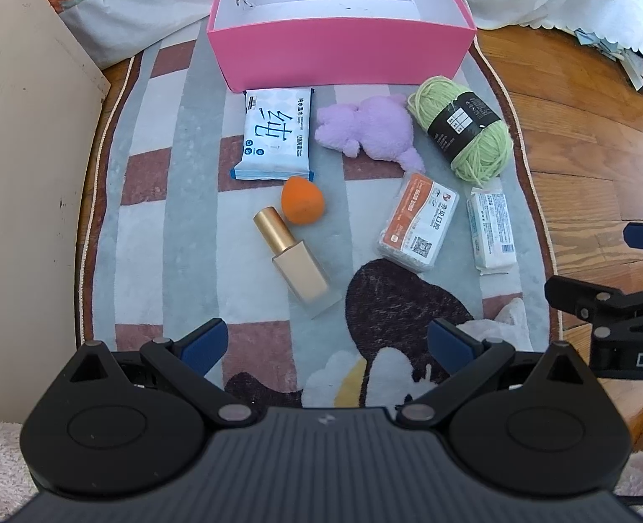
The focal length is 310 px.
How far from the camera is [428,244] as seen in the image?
0.271 meters

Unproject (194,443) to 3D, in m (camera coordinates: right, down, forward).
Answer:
(-0.025, 0.035, 0.050)

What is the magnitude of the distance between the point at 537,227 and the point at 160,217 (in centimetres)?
43.6

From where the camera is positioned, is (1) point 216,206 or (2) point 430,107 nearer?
(2) point 430,107

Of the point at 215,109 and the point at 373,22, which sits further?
the point at 215,109

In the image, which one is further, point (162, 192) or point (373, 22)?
point (162, 192)

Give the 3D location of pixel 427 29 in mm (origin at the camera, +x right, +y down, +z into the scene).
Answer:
(109, -237, 243)

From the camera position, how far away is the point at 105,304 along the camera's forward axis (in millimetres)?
294

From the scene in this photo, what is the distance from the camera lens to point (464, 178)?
0.292m

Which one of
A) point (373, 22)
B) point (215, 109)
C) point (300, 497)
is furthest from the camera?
point (215, 109)

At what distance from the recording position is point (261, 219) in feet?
0.932

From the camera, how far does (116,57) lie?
1.135 feet

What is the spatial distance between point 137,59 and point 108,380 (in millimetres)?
524

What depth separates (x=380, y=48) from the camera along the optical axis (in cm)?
27.6

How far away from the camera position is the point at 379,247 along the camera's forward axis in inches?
11.05

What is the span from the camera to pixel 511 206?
0.312 meters

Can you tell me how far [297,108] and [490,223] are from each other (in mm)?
242

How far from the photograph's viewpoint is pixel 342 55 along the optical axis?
288 mm

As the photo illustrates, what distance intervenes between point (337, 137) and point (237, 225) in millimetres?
135

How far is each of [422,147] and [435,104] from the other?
2.40 inches

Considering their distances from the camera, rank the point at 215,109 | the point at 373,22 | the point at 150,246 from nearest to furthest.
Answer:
the point at 373,22
the point at 150,246
the point at 215,109

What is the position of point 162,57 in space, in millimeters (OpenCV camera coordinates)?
(-246, -309, 358)

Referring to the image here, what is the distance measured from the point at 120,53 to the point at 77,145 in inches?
7.48
